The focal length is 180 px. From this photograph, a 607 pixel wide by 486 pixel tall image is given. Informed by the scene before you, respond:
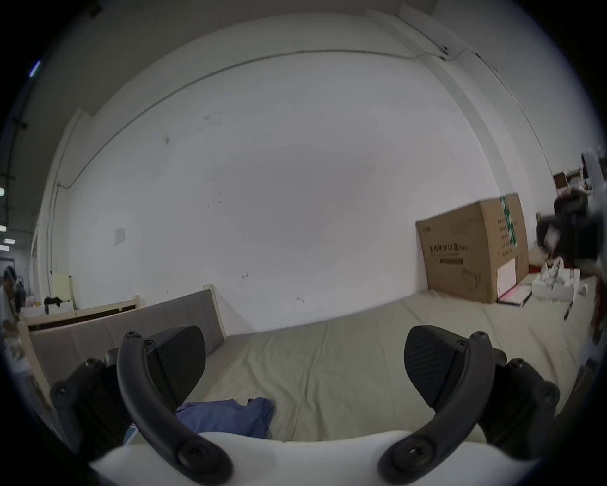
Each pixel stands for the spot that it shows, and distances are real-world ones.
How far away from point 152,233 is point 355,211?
164.3cm

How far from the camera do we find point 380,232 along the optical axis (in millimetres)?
1157

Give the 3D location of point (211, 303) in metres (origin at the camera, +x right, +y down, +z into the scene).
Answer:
(-0.612, 0.394, 1.052)

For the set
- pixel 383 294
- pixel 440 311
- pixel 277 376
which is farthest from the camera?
pixel 383 294

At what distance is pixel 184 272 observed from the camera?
3.796 ft

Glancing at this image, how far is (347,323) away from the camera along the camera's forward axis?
949 mm

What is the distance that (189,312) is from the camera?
790 mm

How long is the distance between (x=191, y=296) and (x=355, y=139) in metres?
1.55

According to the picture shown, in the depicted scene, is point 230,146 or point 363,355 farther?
point 230,146

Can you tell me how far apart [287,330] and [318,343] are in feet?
1.07

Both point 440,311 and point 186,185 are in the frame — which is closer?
point 440,311

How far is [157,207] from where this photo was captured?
3.943 ft

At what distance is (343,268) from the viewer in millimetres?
1142

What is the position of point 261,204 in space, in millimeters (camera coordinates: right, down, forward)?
(-284, -270, 1183)

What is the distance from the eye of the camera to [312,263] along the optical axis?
1148 mm

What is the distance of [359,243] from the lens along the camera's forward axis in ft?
3.78

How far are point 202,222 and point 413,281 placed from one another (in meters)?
1.60

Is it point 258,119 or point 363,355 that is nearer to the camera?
point 363,355

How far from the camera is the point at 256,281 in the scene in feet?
3.76

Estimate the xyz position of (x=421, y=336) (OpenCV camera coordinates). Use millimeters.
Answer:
(57, 45, 67)

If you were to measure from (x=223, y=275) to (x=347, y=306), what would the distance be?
86.6 cm

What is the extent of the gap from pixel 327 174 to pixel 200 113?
1.43 m

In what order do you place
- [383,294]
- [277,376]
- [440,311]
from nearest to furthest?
[277,376] < [440,311] < [383,294]
